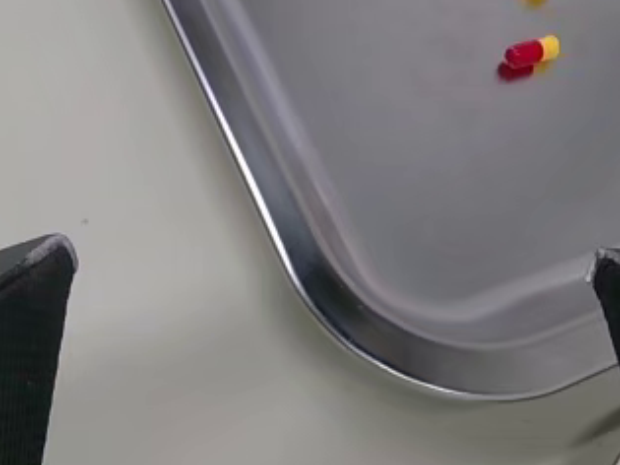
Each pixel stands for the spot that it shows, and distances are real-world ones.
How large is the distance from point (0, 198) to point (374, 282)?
3.88 inches

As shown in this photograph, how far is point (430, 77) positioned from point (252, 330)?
98 millimetres

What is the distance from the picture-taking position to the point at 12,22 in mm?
219

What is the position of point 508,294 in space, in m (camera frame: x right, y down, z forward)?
(0.051, 0.016, 0.202)

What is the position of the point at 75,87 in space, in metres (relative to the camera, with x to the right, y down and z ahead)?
(-0.066, -0.041, 0.212)

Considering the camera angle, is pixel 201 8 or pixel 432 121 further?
pixel 432 121

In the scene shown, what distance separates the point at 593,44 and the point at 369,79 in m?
0.079

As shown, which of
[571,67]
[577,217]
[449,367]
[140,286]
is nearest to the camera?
[449,367]

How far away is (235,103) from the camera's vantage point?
188 millimetres

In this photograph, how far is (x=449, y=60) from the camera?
23.7 cm

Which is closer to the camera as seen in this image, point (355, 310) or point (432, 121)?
point (355, 310)

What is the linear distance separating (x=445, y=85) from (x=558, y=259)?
0.062 meters

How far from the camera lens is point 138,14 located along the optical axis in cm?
22.7

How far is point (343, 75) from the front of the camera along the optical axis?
22.8 cm

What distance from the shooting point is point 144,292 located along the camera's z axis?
0.188 m

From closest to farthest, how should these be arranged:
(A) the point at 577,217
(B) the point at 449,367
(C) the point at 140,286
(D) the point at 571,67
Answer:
(B) the point at 449,367, (C) the point at 140,286, (A) the point at 577,217, (D) the point at 571,67

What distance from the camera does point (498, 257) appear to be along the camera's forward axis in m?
0.207

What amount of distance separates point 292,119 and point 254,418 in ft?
0.282

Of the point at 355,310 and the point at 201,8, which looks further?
the point at 201,8

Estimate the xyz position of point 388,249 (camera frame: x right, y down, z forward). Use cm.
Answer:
(2.0, 0.4, 20.3)

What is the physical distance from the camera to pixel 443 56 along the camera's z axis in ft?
0.779

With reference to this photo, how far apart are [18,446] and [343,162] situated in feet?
0.478

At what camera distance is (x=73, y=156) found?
0.202 metres
